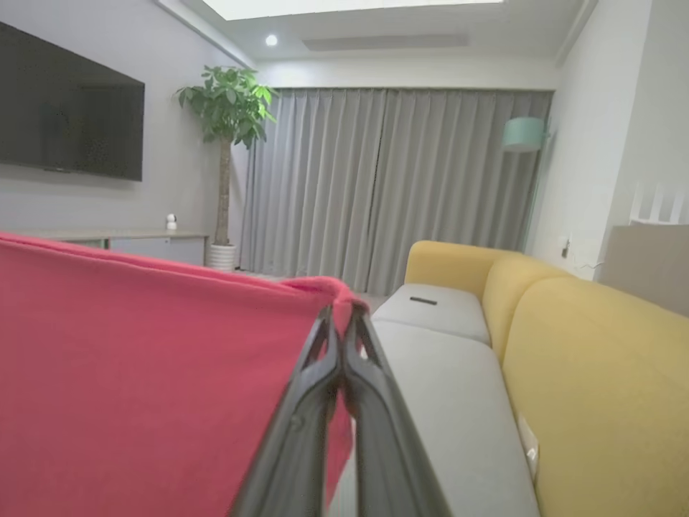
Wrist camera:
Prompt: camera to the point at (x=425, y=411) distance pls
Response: 0.81 m

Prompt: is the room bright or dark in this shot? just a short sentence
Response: the room is brightly lit, with light coming from the ceiling.

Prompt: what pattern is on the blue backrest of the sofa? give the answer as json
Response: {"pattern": null, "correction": "the sofa's backrest is yellow, not blue, and it looks plain"}

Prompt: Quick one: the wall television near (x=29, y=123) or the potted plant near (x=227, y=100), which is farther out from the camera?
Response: The potted plant

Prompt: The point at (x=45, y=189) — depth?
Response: 2.14 m

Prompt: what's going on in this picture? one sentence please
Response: a gripper is holding up a piece of red fabric in a living room with a sofa, a wall-mounted tv, a tall potted plant and closed curtains.

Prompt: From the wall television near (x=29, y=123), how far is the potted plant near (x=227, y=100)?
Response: 1.58 m

